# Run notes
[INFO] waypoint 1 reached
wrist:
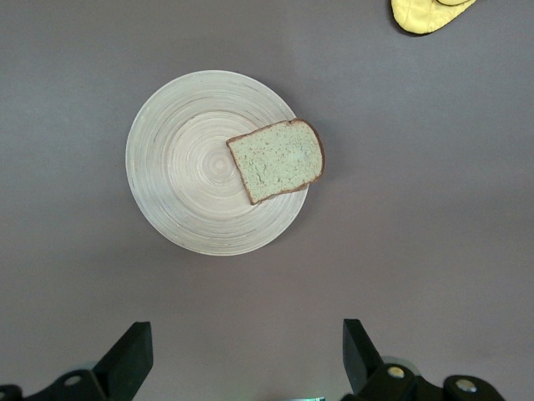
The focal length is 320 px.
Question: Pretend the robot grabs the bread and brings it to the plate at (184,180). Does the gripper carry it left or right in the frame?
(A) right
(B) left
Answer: B

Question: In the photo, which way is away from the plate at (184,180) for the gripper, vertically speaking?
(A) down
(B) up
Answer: A

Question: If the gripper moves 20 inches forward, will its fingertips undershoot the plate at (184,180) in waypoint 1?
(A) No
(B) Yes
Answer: A

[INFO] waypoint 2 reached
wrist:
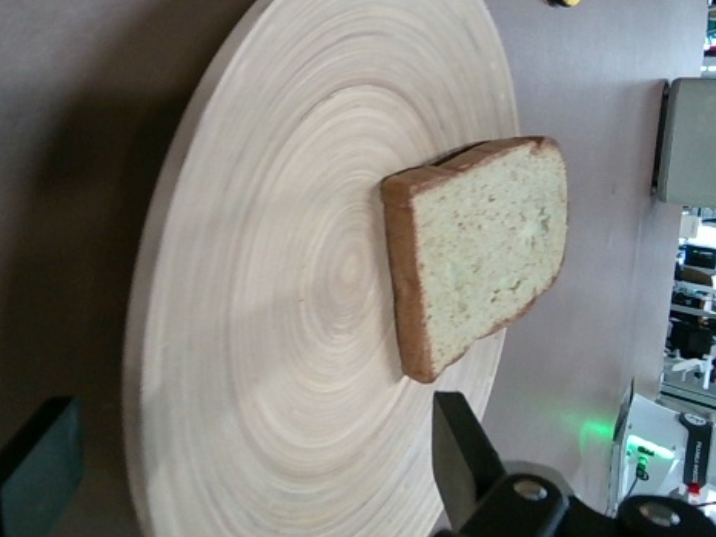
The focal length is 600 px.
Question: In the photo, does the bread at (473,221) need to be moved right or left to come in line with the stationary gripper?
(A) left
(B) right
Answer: A

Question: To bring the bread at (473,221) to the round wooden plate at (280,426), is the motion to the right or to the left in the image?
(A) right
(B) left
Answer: B

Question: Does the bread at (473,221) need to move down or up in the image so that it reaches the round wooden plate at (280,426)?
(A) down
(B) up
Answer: A

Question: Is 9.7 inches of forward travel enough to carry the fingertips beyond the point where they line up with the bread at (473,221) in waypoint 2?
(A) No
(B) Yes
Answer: B

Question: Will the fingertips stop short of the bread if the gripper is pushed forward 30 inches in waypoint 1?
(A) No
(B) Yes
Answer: A

